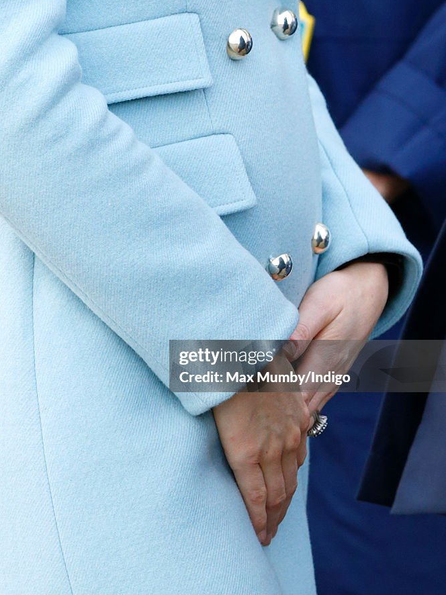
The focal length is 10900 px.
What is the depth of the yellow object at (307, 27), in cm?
1034.6
